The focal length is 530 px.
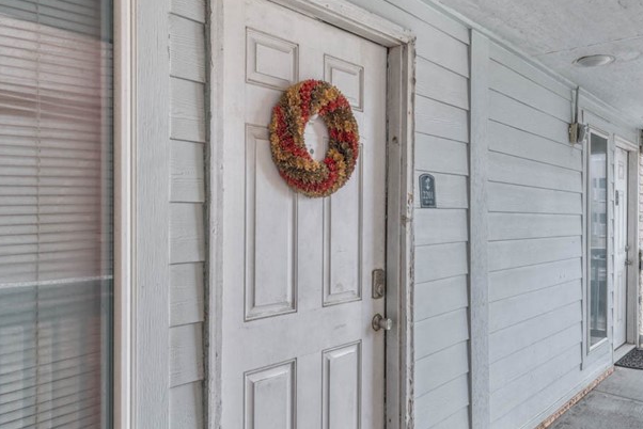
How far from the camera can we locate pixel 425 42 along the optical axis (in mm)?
2213

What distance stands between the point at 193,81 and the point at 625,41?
2274mm

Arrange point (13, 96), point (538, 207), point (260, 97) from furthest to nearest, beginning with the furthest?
point (538, 207)
point (260, 97)
point (13, 96)

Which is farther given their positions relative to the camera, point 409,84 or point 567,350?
point 567,350

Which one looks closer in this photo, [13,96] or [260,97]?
[13,96]

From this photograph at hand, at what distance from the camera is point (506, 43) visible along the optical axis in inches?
107

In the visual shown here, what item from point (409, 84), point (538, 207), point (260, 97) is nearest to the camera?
point (260, 97)

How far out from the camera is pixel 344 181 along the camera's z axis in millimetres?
1884

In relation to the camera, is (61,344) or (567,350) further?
(567,350)

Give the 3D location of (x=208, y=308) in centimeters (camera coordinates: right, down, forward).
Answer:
(-30, 26, 148)

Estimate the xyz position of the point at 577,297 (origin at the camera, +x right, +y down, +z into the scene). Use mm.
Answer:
(1852, 596, 3642)

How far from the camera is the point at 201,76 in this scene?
146 centimetres

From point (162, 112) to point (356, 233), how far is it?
2.95ft

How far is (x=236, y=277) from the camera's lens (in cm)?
168

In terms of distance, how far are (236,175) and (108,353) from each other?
0.62 metres

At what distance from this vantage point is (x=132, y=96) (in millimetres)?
1318

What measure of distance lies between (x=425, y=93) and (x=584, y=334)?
8.38ft

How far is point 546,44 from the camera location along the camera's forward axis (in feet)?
8.92

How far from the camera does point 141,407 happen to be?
1.33 metres

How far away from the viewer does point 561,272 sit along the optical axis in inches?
134

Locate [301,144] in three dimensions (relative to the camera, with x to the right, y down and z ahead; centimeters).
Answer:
(-6, -23, 175)

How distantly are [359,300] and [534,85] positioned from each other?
1864 millimetres

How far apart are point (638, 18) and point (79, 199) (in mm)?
2391
